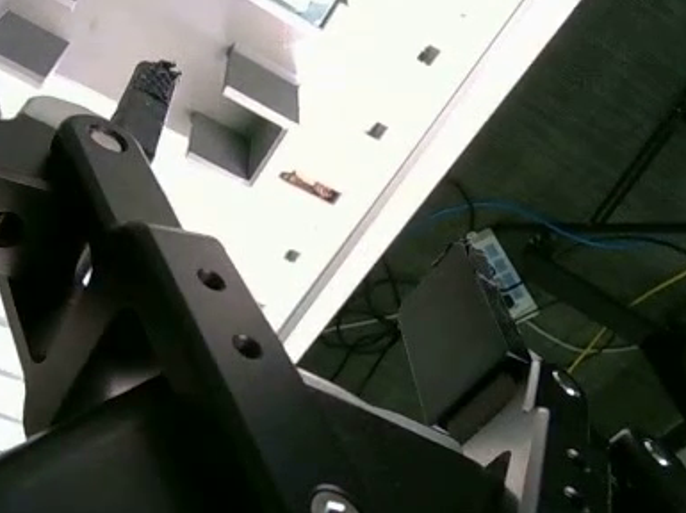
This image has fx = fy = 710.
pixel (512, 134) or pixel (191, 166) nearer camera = pixel (191, 166)
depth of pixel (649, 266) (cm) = 141.9
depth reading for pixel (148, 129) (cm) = 12.8
